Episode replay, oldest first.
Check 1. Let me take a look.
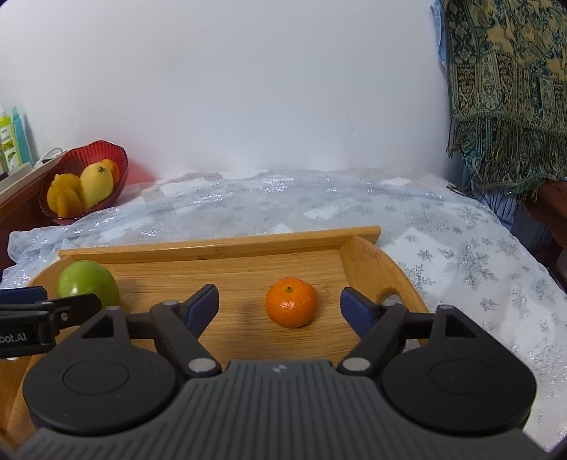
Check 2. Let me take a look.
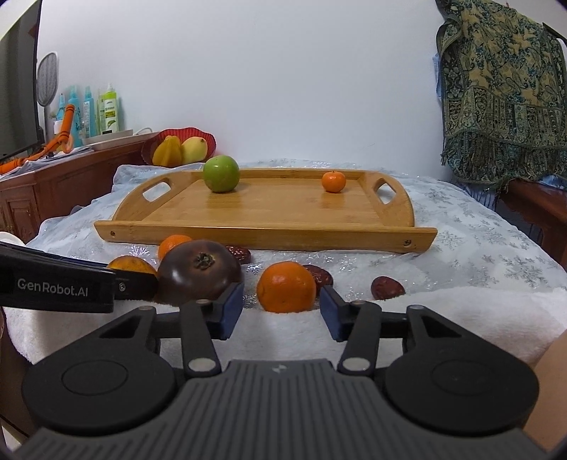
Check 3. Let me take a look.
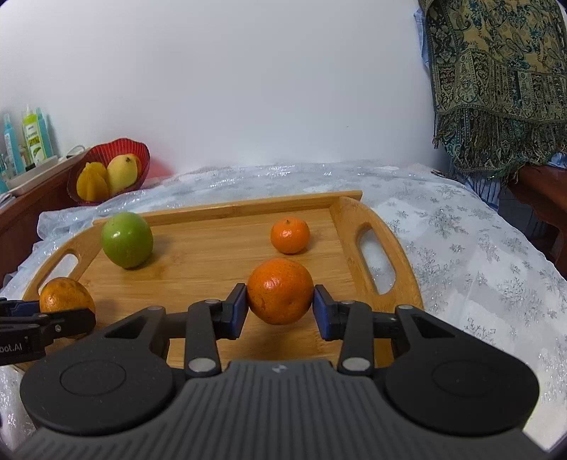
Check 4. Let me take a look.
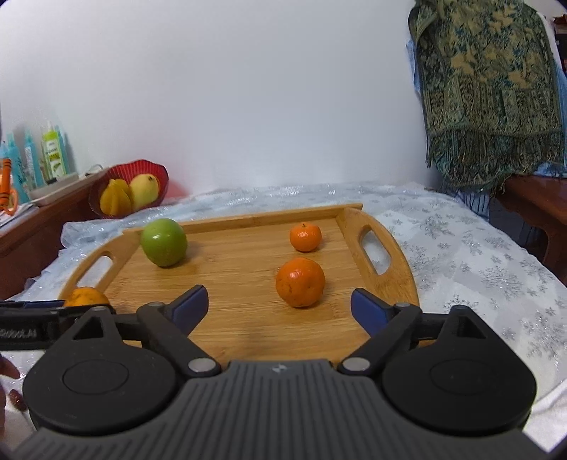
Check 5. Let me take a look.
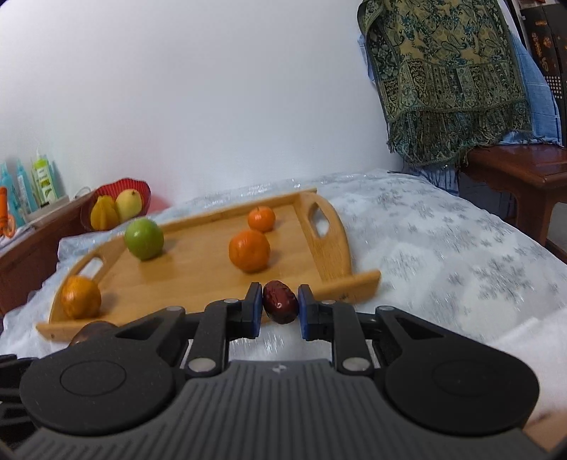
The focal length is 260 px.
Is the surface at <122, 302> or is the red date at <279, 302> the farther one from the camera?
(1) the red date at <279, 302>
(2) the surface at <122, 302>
(2) the surface at <122, 302>
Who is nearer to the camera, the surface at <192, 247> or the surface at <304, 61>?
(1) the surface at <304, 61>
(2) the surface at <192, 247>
(2) the surface at <192, 247>
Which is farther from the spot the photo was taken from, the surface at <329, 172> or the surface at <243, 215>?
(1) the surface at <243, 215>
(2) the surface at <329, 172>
(2) the surface at <329, 172>
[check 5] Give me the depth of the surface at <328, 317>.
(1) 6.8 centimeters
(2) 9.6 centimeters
(2) 9.6 centimeters
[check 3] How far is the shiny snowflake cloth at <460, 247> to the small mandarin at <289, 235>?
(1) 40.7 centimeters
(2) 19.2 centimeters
(2) 19.2 centimeters
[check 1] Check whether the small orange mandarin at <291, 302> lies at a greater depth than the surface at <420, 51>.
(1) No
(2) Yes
(1) No
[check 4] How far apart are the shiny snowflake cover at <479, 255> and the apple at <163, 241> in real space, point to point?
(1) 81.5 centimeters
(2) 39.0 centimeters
(2) 39.0 centimeters
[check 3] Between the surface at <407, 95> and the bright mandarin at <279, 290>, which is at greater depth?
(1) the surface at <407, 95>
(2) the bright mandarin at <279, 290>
(1) the surface at <407, 95>
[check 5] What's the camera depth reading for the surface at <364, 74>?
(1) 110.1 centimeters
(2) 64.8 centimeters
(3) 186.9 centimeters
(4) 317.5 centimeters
(2) 64.8 centimeters
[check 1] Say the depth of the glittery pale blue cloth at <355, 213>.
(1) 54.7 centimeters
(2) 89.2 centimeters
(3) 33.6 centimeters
(3) 33.6 centimeters
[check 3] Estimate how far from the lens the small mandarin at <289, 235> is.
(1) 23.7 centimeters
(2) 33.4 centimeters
(1) 23.7 centimeters
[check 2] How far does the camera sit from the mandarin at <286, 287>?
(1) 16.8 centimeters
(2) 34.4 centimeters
(1) 16.8 centimeters
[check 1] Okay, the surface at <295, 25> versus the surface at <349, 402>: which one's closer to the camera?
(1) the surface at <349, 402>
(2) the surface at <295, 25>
(1) the surface at <349, 402>
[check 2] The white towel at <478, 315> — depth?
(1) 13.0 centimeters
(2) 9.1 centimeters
(1) 13.0 centimeters
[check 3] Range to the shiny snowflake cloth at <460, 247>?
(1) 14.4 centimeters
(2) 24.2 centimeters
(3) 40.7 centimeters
(2) 24.2 centimeters
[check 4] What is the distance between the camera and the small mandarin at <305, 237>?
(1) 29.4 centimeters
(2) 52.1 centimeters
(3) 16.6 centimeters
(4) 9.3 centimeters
(1) 29.4 centimeters
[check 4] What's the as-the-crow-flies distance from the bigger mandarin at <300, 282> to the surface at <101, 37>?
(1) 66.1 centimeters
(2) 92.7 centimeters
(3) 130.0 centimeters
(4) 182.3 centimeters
(2) 92.7 centimeters
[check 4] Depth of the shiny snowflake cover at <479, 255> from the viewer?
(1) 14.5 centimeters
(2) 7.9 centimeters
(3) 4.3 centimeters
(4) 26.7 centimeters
(4) 26.7 centimeters
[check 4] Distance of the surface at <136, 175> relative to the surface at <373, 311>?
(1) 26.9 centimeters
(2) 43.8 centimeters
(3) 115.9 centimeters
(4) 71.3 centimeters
(4) 71.3 centimeters
